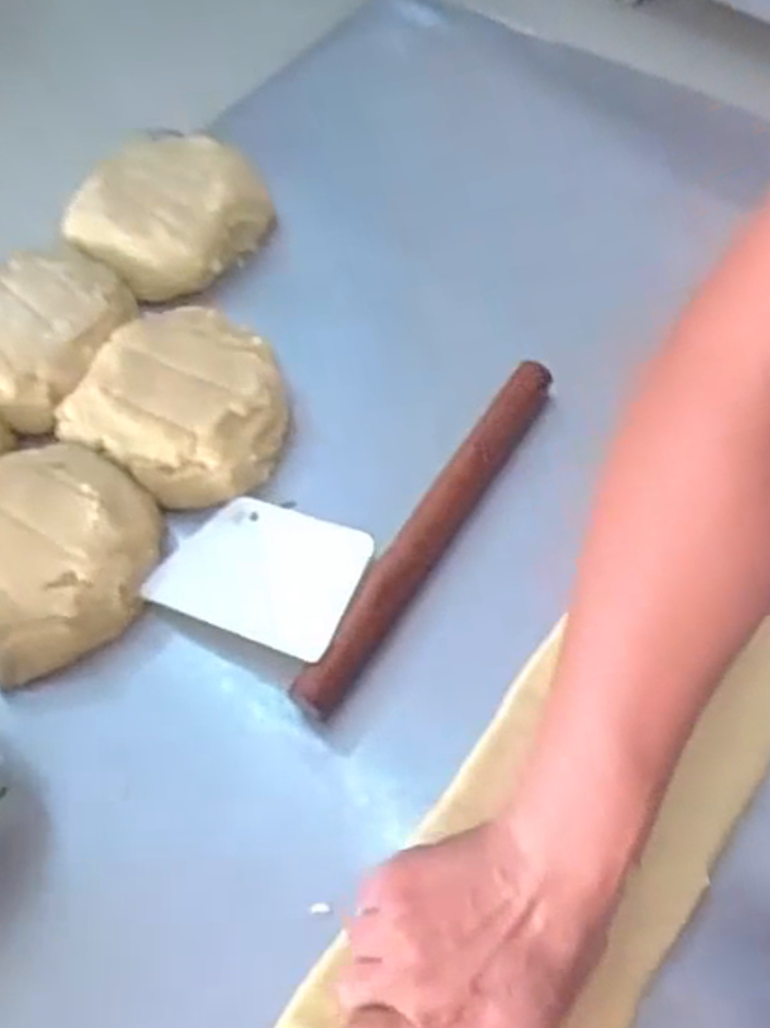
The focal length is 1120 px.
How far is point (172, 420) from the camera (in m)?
0.748
